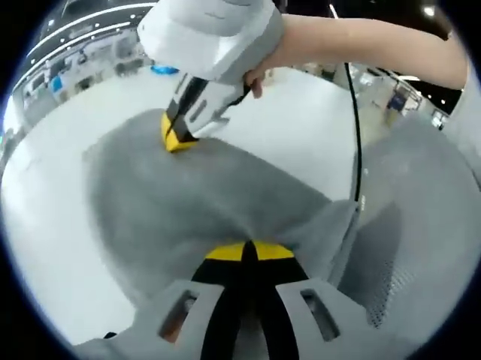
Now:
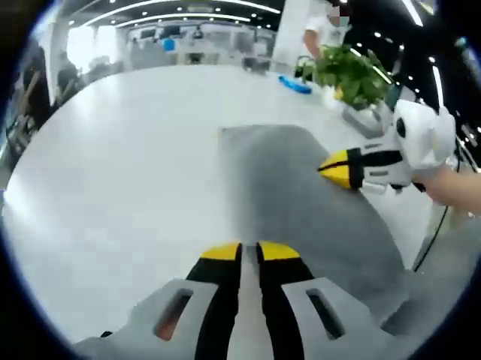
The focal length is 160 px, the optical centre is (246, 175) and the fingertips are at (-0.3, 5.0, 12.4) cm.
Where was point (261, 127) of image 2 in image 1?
[113, 129]
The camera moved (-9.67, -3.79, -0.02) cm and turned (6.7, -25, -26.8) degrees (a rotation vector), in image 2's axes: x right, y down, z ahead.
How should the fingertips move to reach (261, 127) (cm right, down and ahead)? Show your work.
In image 1: (113, 129)
Lens distortion: too large to triangulate
Depth ≈ 27.4 cm
Right of the camera ≈ 2.8 cm
Down from the camera ≈ -8.4 cm
From the fingertips = (right, down, depth) − fingertips = (2.8, -8.4, 27.4) − (-0.3, 5.0, 12.4) = (3.1, -13.4, 15.0) cm
Between the fingers? no
